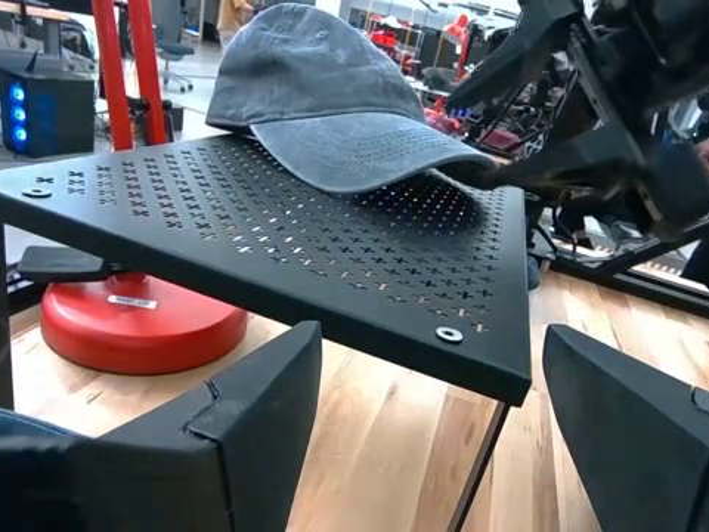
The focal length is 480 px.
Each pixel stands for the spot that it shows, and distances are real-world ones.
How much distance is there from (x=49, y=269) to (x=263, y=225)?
0.26 m

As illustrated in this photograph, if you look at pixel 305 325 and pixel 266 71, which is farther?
pixel 266 71

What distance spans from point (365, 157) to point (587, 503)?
27.2 cm

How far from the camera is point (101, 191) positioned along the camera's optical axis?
208mm

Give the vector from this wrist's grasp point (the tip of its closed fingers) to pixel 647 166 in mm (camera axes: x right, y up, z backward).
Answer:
(132, 71, -125)

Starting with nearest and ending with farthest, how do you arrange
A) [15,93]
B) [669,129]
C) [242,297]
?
1. [242,297]
2. [669,129]
3. [15,93]

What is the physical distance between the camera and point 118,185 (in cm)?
21.8

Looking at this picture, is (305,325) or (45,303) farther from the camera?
(45,303)

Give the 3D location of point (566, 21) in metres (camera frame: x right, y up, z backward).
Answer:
(0.119, 0.137, -0.259)

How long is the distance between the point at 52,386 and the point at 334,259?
0.27 metres

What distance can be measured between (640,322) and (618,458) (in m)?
0.68

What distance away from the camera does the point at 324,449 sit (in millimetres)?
328

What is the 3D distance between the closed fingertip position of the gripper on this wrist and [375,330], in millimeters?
46

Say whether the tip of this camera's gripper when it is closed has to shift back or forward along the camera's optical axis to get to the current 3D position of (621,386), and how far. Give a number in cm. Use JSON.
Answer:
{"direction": "back", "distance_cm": 3.6}

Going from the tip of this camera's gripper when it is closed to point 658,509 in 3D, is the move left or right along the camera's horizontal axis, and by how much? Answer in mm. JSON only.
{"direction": "right", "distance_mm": 25}

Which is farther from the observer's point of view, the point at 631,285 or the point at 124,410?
the point at 631,285

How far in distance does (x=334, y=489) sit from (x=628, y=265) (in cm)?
68.4

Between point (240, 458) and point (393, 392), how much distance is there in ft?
1.14

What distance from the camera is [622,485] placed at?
0.240 feet

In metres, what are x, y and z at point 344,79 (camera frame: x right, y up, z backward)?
(-0.006, 0.128, -0.329)

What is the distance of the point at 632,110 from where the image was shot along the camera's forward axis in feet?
0.81

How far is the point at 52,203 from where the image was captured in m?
0.19

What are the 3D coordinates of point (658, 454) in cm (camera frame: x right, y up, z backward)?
(4.4, -2.7, -6.5)

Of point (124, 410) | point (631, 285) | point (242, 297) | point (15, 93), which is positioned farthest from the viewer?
point (15, 93)

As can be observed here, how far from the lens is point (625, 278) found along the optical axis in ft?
2.52

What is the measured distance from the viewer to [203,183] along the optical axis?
0.789ft

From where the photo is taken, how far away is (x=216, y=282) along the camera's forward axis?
0.559 feet
